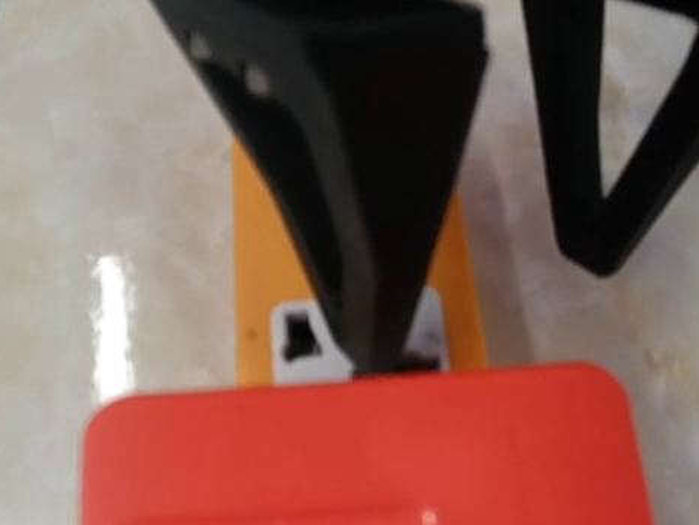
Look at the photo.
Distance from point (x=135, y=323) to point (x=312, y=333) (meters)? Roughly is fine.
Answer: 0.06 meters
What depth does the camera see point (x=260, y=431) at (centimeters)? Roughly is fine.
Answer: 8 centimeters
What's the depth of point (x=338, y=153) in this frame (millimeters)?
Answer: 84 millimeters
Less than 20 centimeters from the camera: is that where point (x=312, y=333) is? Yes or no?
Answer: Yes
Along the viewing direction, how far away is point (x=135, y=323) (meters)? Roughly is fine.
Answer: 0.19 meters
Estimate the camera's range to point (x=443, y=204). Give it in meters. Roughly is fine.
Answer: 0.10 meters
